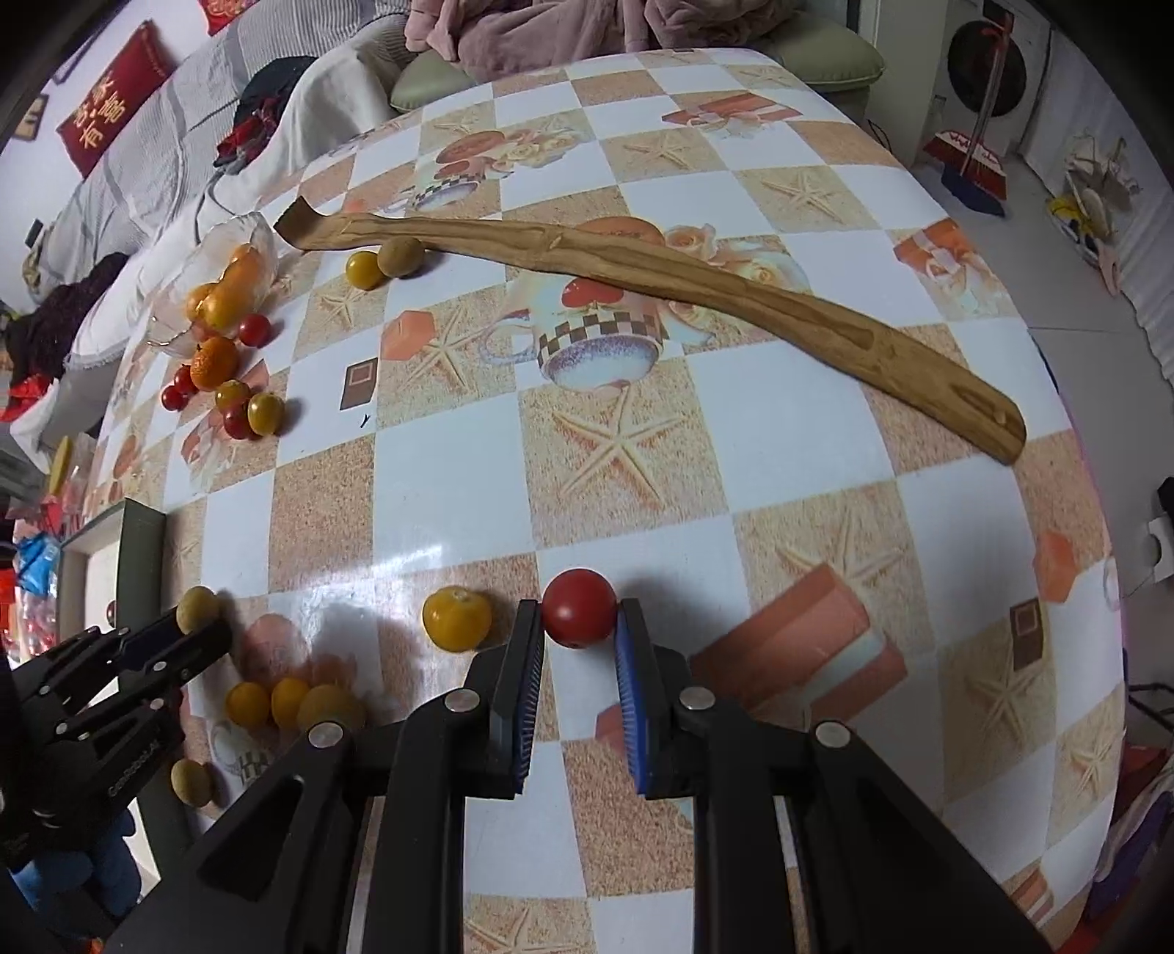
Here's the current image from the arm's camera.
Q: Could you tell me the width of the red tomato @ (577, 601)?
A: 2.0 cm
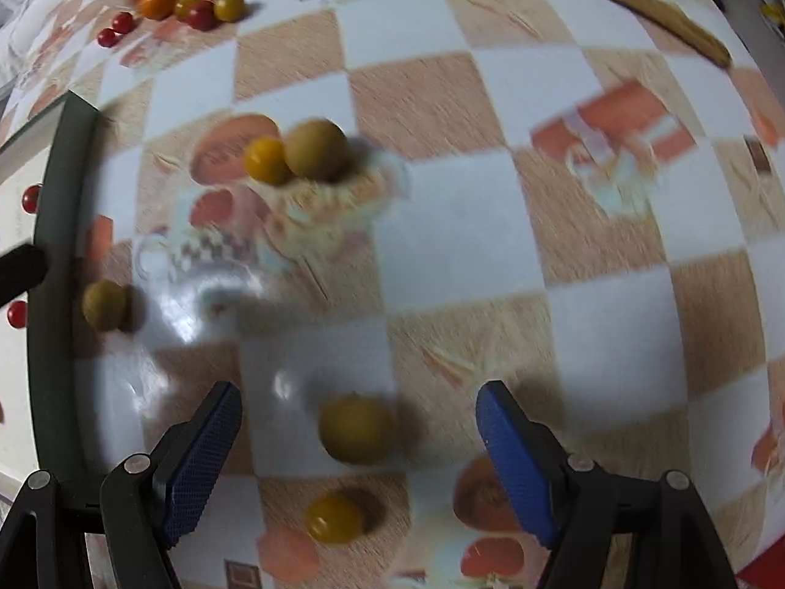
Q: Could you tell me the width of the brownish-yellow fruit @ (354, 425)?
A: 2.7 cm
